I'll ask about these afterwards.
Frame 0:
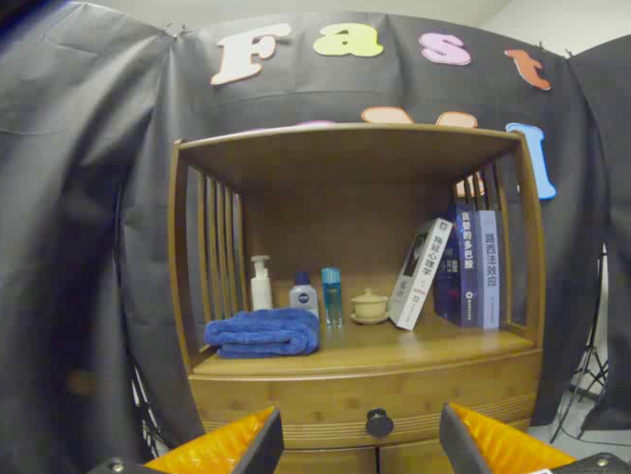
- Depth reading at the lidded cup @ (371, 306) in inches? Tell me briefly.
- The camera is 24.9 inches from the lidded cup @ (371, 306).
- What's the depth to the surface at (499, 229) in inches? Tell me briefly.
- Looks like 20.1 inches.
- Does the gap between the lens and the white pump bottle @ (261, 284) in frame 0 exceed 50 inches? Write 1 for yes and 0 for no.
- 0
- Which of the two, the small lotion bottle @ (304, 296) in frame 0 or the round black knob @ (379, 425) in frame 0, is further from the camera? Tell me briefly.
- The small lotion bottle is farther.
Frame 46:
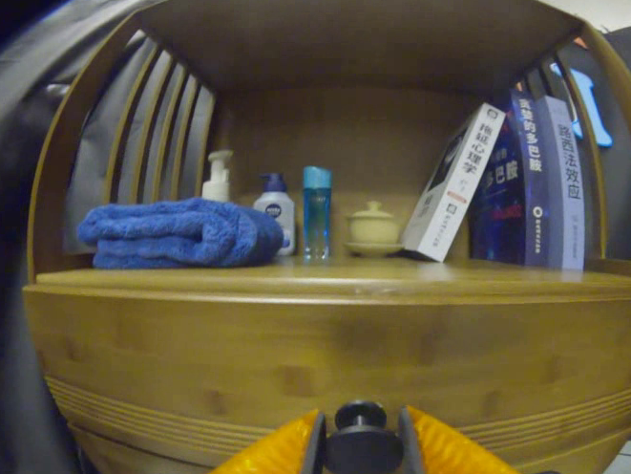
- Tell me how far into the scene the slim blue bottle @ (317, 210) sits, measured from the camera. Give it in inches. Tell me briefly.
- Looks like 17.2 inches.
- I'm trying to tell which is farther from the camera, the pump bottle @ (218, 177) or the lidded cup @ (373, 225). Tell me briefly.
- My answer is the pump bottle.
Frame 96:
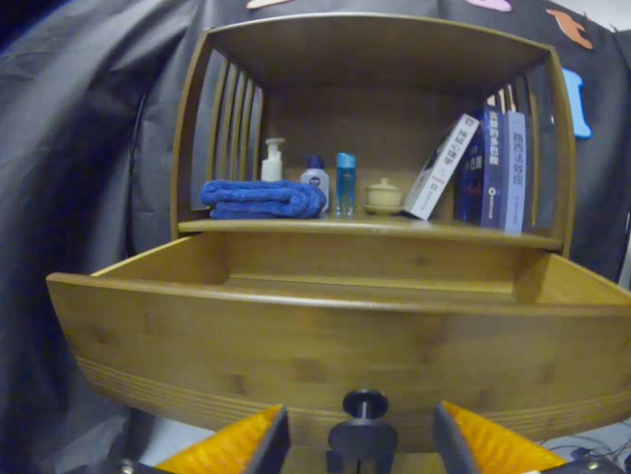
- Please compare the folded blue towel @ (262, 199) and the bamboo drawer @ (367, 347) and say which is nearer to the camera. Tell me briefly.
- The bamboo drawer is nearer the lens.
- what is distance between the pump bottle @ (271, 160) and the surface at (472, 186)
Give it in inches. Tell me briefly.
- The distance is about 16.3 inches.
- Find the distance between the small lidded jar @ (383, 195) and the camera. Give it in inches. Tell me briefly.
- Depth: 23.8 inches.
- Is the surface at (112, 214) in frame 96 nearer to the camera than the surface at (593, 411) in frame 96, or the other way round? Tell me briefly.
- Closer: the surface at (593, 411) in frame 96
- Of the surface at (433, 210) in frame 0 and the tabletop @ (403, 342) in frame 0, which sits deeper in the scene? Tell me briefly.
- It's the surface at (433, 210) in frame 0.
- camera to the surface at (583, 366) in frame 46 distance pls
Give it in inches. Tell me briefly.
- The camera is 4.8 inches from the surface at (583, 366) in frame 46.
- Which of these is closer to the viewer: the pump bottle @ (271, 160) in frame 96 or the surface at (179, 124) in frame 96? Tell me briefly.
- The surface at (179, 124) in frame 96.
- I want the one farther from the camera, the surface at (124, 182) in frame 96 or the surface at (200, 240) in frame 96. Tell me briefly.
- The surface at (124, 182) in frame 96 is the more distant one.
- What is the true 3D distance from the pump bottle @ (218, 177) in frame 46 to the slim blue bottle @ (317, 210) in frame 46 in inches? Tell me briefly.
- Best guess: 6.7 inches.
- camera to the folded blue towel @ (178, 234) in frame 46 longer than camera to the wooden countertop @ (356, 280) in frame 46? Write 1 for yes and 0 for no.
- 1
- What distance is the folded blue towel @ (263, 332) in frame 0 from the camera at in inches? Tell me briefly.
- I'd estimate 17.6 inches.
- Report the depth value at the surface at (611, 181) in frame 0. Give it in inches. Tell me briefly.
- That's 31.6 inches.
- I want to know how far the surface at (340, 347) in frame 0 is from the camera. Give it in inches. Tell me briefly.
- Its depth is about 19.1 inches.
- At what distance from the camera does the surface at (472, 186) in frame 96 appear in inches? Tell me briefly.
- That's 21.6 inches.
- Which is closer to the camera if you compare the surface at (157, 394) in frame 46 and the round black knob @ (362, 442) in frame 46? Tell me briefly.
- The round black knob @ (362, 442) in frame 46 is in front.
